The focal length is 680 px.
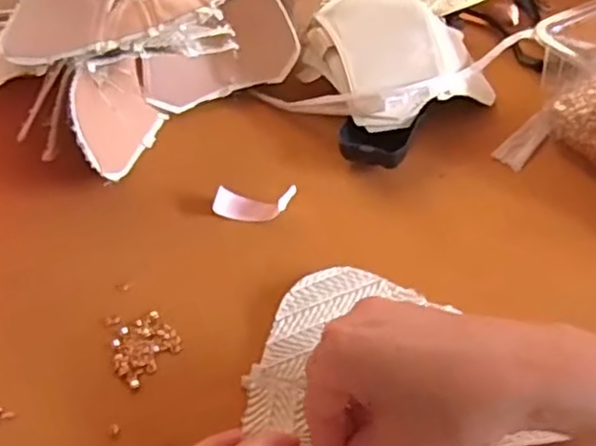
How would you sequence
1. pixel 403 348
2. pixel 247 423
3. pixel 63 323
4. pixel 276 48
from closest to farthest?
pixel 403 348 → pixel 247 423 → pixel 63 323 → pixel 276 48

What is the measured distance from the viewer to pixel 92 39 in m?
0.453

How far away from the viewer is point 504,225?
18.37 inches

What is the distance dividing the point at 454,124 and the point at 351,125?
0.087m

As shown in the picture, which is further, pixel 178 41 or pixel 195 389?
pixel 178 41

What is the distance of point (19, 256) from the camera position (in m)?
0.459

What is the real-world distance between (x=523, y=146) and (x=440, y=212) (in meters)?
0.090

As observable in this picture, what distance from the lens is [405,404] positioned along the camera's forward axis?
0.292 meters

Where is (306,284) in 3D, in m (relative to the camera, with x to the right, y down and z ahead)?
(0.005, 0.038, 0.421)

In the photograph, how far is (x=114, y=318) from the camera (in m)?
0.422

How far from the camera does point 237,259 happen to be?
450 mm

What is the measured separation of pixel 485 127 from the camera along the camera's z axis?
0.533m

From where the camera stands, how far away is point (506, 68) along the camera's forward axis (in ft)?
1.892

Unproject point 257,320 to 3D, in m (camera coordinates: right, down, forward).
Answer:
(-0.025, 0.060, 0.418)

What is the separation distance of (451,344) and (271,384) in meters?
0.134

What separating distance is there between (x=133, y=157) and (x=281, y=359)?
216 mm

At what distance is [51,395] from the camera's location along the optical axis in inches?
15.31

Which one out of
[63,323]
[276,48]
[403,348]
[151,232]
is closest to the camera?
[403,348]

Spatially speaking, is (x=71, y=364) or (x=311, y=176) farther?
(x=311, y=176)

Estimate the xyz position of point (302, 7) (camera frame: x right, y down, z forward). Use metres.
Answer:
(0.004, -0.188, 0.591)

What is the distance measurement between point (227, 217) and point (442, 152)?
17.1cm

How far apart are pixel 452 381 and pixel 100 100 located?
362mm

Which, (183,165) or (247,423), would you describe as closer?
(247,423)
